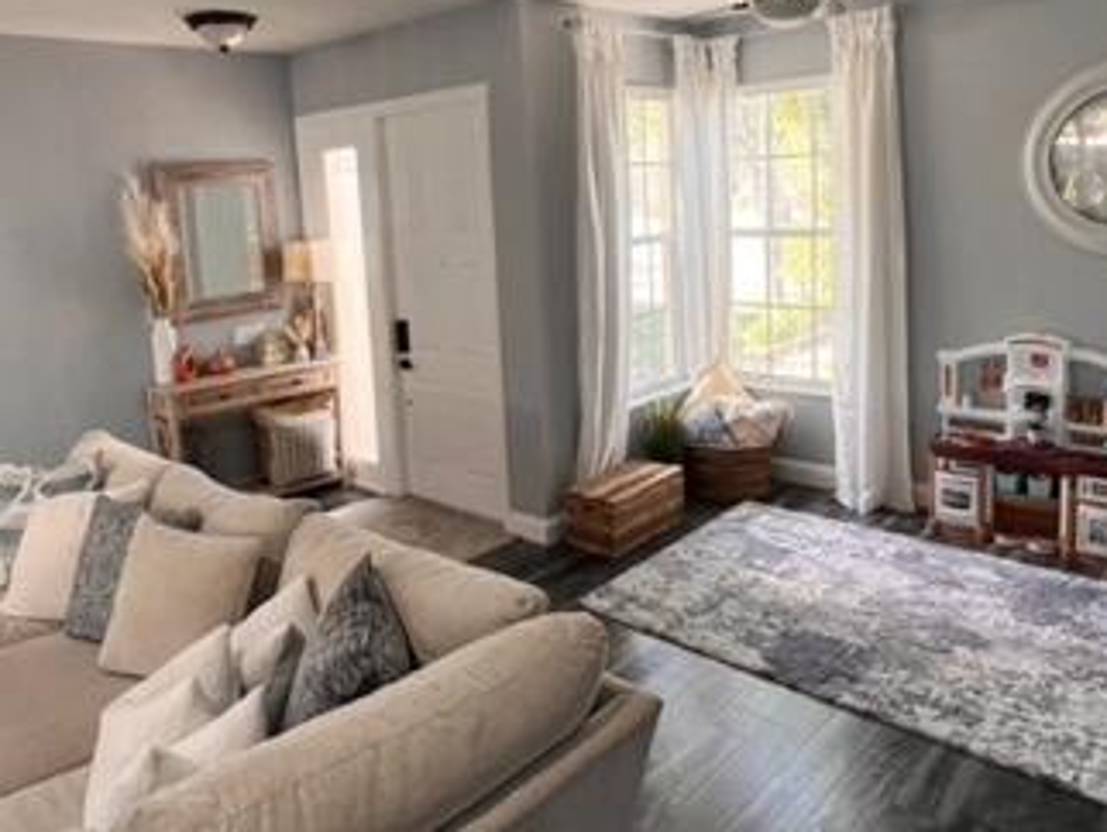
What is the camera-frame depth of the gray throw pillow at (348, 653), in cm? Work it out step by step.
Opposite edges: (282, 717), (417, 659)
Real span across the line of sight ≈ 29.7 cm
Span in the image = √((417 - 282)² + (717 - 659)²) = 147 px
Focal length ≈ 890 px
Depth = focal length · real span / span in the image = 890 · 29.7 / 147 = 179.8 cm
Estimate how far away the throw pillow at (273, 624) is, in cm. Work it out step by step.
Opposite edges: (311, 578), (233, 670)
Real span across the line of sight ≈ 27.1 cm
Span in the image = √((311 - 233)² + (670 - 578)²) = 121 px
Depth = focal length · real span / span in the image = 890 · 27.1 / 121 = 199.3 cm
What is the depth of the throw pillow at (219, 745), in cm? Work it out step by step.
Opposite edges: (154, 784), (268, 710)
Real span across the line of sight ≈ 25.8 cm
Span in the image = √((268 - 154)² + (784 - 710)²) = 136 px
Depth = focal length · real span / span in the image = 890 · 25.8 / 136 = 168.8 cm
